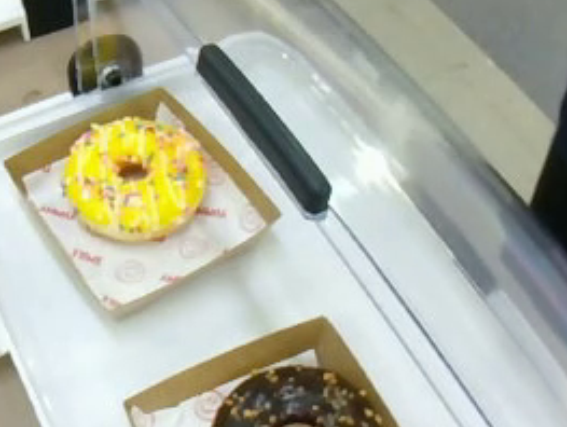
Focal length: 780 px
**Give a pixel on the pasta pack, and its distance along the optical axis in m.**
can't see any pasta pack

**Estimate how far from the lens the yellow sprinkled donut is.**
0.497 m

